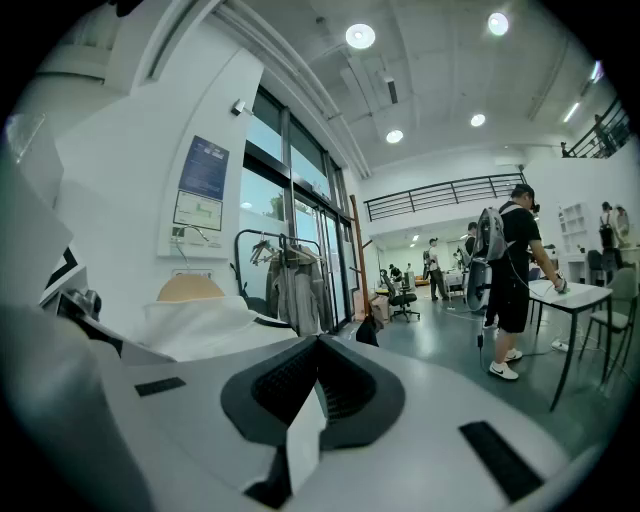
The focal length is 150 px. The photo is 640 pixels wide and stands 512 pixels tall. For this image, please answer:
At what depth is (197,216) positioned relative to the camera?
0.74 m

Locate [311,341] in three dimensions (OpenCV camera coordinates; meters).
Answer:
(-0.007, 0.060, 0.102)

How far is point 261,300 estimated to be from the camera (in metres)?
0.99

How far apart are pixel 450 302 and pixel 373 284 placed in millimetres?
2332

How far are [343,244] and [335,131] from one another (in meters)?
3.08

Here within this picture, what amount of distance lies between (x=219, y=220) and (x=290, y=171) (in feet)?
5.19

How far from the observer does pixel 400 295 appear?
3.09 metres

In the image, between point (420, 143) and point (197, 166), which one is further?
point (420, 143)

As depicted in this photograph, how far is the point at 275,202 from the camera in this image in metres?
1.89

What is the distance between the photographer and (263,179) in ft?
5.69

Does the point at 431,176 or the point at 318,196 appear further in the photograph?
the point at 431,176

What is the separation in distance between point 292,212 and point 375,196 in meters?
4.31

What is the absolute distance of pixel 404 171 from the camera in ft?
15.39

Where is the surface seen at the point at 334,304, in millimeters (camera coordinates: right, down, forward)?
(247, 848, 2754)

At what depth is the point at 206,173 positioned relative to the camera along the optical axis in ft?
2.58

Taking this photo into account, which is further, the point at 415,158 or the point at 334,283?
the point at 415,158

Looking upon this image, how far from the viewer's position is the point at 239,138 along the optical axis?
1.03 meters
